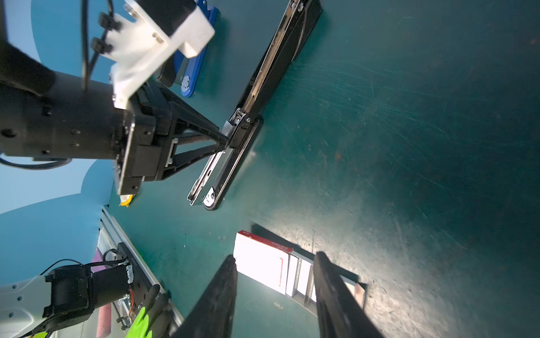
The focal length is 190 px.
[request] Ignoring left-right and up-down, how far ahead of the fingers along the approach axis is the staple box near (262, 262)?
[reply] Close to 0.071 meters.
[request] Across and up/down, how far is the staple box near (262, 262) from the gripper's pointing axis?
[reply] Move 0.008 meters to the left and 0.100 meters down.
